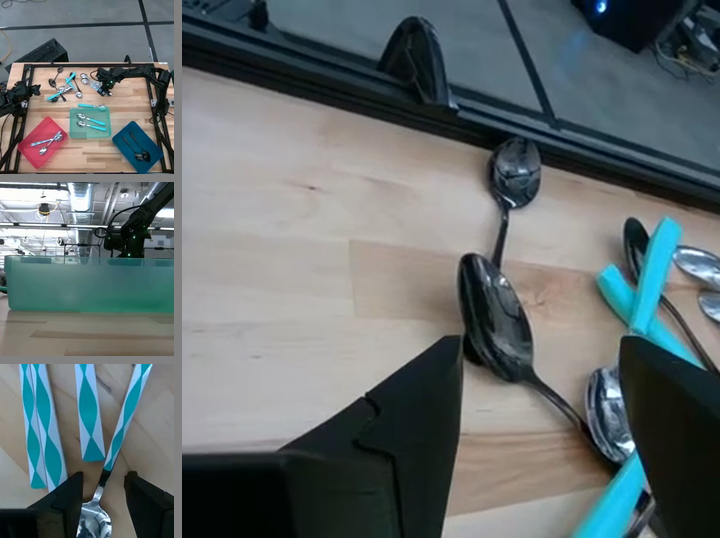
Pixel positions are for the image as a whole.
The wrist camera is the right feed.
Do we move right or left to line up with the dark spoon @ column 496, row 311? Tell me briefly. The dark spoon @ column 496, row 311? left.
how far ahead along the gripper direction is the dark spoon @ column 496, row 311
Tell me briefly. About 114 millimetres.
